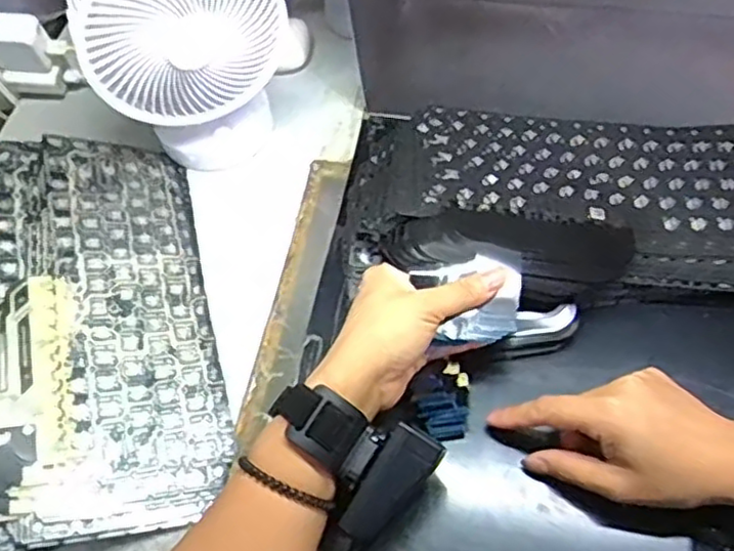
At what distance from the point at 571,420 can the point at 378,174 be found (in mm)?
225

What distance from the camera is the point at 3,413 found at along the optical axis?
0.439 m

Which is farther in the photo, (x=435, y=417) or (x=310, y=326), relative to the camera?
(x=310, y=326)

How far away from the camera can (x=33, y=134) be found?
69.2cm

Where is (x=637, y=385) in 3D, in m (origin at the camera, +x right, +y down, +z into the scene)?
(0.156, 0.064, 0.400)

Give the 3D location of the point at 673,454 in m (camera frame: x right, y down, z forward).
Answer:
(0.169, 0.098, 0.380)

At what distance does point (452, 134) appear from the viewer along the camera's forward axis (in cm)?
52.1

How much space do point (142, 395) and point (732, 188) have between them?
0.441m

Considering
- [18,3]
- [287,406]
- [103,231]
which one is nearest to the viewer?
[287,406]

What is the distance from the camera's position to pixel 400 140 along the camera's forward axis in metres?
0.528

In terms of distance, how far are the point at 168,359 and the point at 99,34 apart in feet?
0.740

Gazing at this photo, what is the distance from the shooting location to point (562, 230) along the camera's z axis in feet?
1.558

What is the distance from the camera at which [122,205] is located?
0.559 m

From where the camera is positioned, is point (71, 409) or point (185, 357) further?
point (185, 357)

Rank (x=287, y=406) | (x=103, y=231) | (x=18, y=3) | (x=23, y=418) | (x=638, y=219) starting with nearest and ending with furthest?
(x=287, y=406) < (x=23, y=418) < (x=638, y=219) < (x=103, y=231) < (x=18, y=3)

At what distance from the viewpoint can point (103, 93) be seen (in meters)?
0.513

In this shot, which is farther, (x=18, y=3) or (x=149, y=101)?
(x=18, y=3)

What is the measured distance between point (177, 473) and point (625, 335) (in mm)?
311

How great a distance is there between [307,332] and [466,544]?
7.32 inches

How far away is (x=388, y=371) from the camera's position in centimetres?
41.1

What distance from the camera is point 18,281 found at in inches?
19.22

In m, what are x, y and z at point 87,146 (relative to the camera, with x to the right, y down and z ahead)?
(-0.229, -0.105, 0.584)

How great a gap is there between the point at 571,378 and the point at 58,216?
0.390 metres
